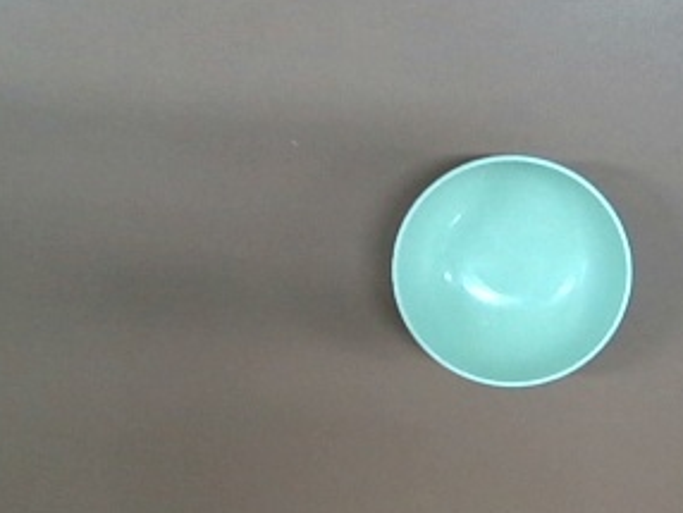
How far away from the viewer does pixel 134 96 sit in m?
0.59

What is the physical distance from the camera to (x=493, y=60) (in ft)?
1.78

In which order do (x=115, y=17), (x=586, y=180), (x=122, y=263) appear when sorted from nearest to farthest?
(x=586, y=180), (x=115, y=17), (x=122, y=263)

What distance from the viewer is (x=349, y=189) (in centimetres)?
58.0

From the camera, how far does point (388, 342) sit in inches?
23.61

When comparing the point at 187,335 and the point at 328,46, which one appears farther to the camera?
the point at 187,335

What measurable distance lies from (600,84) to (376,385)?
0.24 m

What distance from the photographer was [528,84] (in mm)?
540

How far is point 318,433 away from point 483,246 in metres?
0.17

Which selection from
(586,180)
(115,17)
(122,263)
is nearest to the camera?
(586,180)

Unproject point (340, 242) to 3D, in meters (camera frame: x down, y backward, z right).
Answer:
(-0.009, -0.590, 0.001)

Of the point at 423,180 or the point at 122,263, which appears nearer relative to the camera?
the point at 423,180

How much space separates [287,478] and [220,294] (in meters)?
0.14

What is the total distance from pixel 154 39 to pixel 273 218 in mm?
126

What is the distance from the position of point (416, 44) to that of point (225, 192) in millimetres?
151

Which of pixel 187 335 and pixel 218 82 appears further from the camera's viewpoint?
pixel 187 335

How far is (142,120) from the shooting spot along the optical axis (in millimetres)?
595

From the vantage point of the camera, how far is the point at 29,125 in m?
0.61

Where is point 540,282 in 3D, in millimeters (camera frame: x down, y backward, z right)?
(16, -561, 123)

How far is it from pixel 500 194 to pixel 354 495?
0.23 m

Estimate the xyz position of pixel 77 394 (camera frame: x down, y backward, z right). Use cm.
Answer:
(9.4, -65.3, -17.4)

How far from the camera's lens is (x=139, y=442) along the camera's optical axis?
2.142ft

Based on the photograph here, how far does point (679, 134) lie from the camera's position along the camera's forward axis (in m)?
0.53
